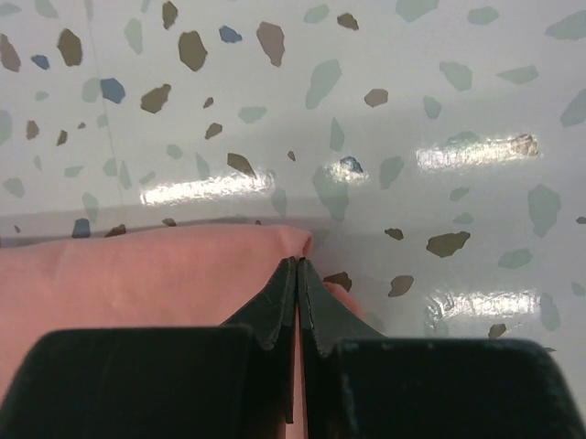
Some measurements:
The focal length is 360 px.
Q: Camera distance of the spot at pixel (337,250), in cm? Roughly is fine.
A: 18 cm
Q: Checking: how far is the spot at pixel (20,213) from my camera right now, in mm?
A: 213 mm
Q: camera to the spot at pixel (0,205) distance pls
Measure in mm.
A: 215 mm
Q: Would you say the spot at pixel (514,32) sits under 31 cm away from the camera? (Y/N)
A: Y
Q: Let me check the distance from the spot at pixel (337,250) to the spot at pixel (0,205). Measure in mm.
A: 205 mm
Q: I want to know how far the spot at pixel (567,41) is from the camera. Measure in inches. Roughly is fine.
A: 6 in
